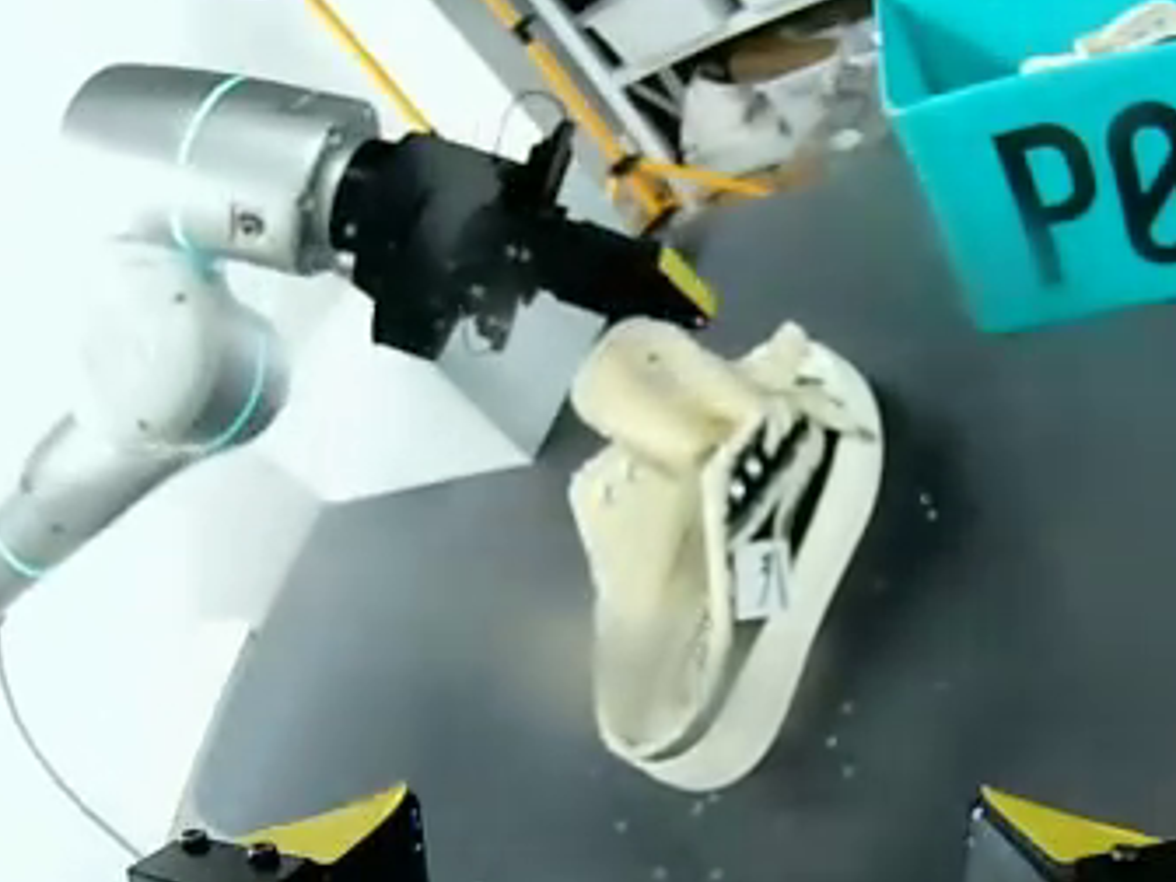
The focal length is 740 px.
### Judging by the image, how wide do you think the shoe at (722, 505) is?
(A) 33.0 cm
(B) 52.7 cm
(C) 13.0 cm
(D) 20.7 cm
C

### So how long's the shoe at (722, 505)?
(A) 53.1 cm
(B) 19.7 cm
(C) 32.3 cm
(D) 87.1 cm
B

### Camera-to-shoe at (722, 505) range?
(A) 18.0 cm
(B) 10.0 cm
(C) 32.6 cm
C

